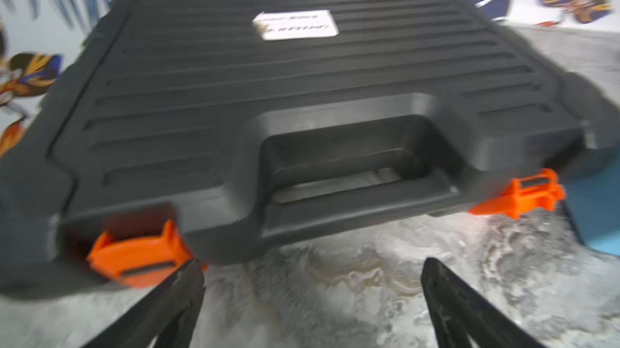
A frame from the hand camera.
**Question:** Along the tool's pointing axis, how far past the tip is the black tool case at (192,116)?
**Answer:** 5.5 centimetres.

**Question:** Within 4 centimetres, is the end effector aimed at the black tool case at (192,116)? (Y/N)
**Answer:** N.

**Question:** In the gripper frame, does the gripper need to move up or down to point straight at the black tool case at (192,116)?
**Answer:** Up.

